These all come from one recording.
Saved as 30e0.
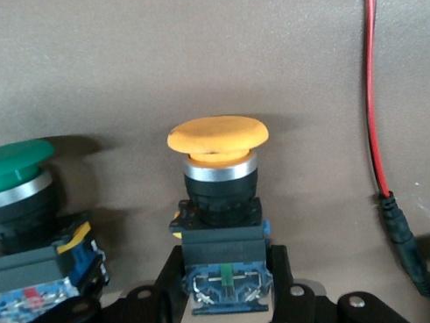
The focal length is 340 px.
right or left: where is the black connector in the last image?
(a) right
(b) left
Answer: (a)
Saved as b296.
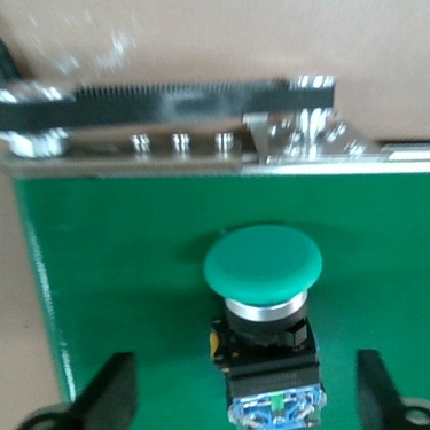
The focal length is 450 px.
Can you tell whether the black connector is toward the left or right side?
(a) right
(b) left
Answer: (b)
